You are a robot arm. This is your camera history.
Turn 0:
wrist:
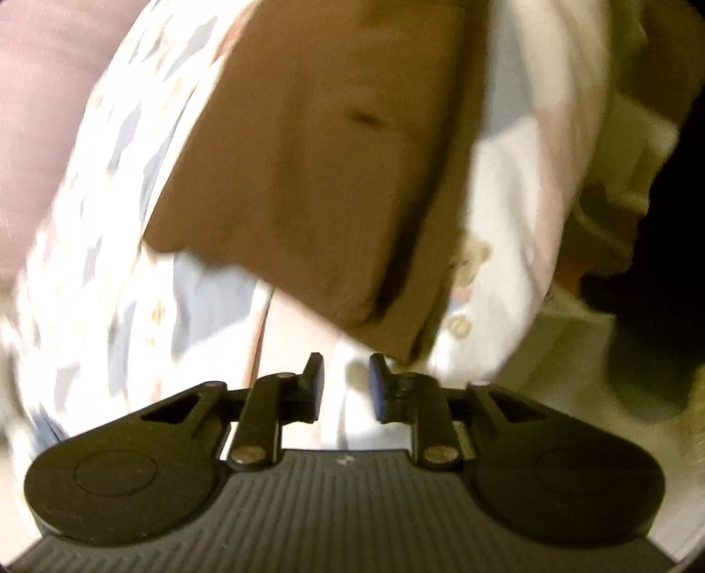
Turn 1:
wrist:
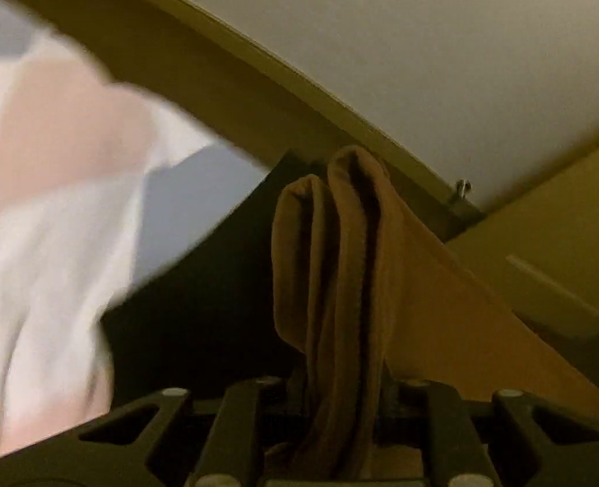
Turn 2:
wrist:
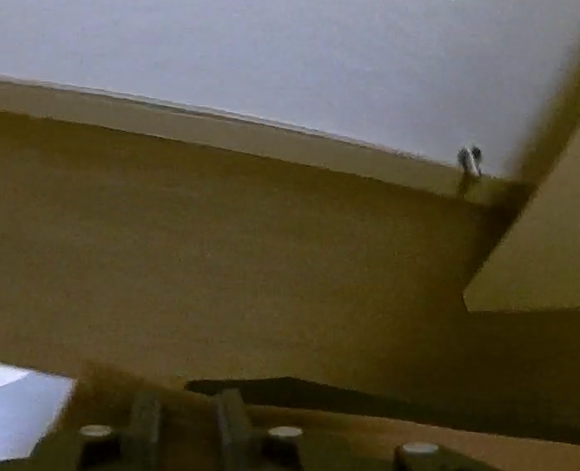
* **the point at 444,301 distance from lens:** 1154 millimeters
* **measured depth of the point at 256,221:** 1139 millimeters
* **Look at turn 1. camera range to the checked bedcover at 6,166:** 233 millimeters
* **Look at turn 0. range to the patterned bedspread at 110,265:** 454 millimeters
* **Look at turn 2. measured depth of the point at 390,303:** 1117 millimeters
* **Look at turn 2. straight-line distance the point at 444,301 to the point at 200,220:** 480 millimeters
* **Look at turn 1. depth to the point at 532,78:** 970 millimeters
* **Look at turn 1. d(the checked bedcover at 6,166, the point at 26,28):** 187 millimeters
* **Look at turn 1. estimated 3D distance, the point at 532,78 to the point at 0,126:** 1151 millimeters
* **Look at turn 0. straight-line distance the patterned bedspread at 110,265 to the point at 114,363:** 168 millimeters
